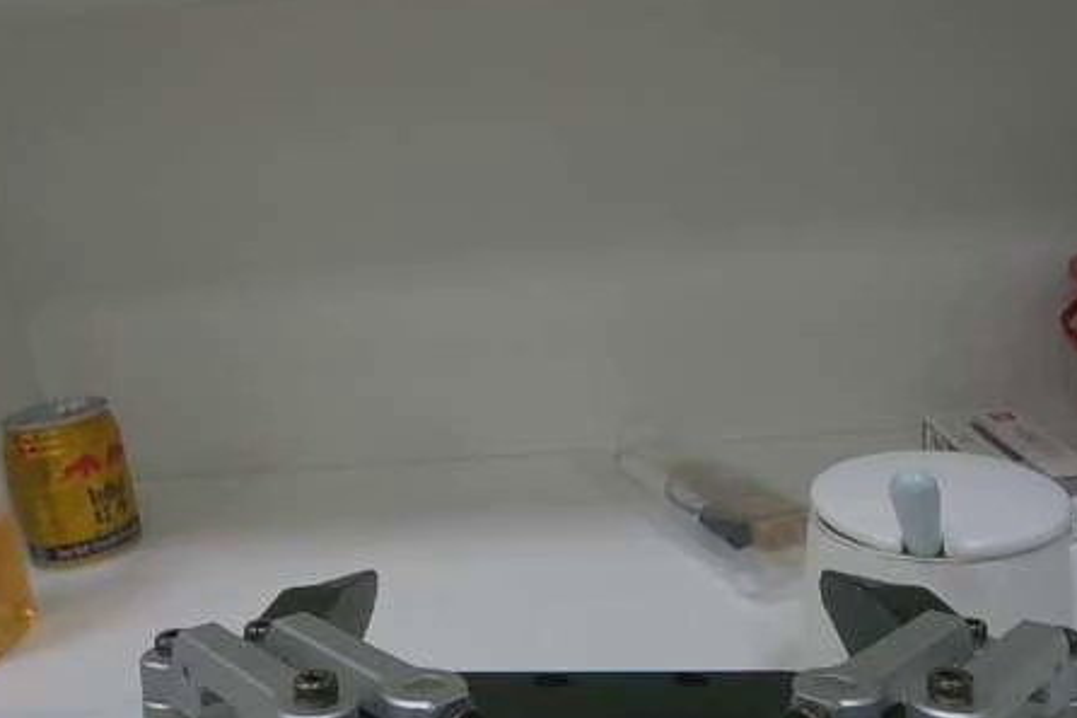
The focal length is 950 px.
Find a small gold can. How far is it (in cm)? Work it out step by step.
Pixel: (73, 479)
Endpoints: (48, 401), (92, 557)
Apparent size = sqrt((92 - 48)^2 + (557 - 401)^2) = 162 px
Real size ≈ 9.8 cm
Distance from the camera = focal length * real size / apparent size = 950 * 9.8 / 162 = 57.5 cm
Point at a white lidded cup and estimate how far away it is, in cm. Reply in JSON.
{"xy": [935, 535], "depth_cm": 28.4}
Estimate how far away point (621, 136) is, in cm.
61.4
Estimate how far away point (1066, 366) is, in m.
0.632
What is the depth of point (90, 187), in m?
0.653
